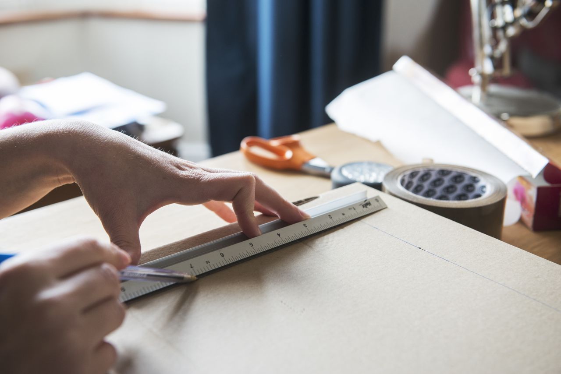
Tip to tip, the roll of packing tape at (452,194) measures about 4.0 inches.
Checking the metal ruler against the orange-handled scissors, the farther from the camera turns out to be the orange-handled scissors.
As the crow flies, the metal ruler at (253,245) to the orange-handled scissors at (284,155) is 9.1 inches.
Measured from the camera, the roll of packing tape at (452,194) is 27.0 inches away.
